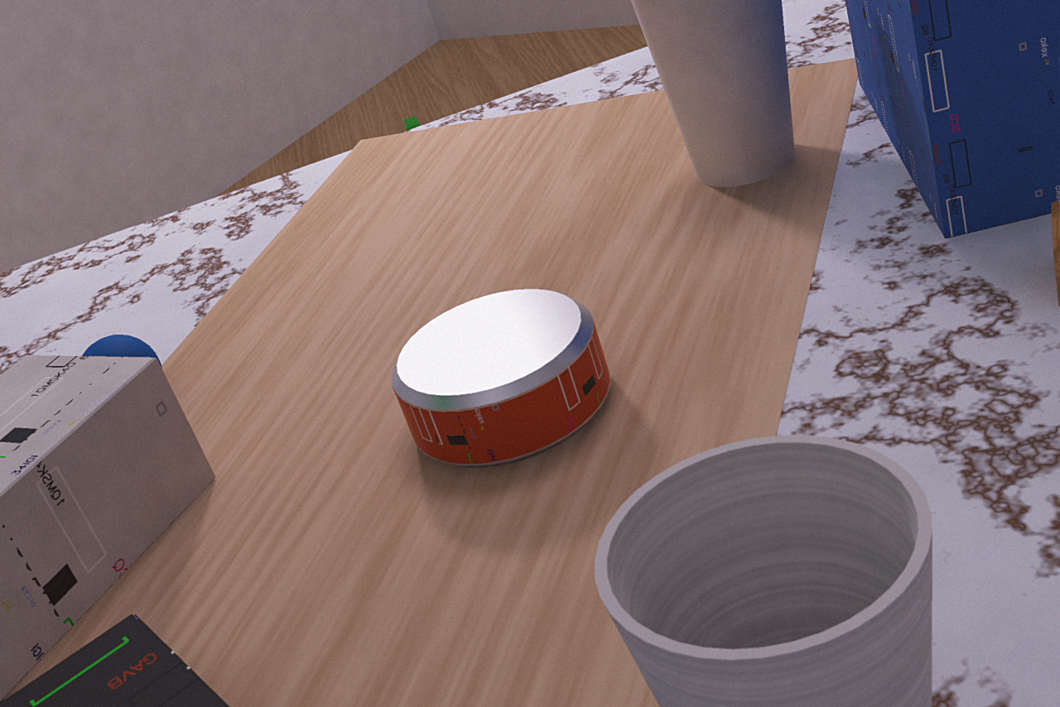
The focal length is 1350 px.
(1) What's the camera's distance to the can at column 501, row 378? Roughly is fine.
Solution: 51 cm
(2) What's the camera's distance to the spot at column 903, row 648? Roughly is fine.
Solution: 29 cm
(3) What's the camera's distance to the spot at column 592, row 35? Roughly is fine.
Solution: 376 cm
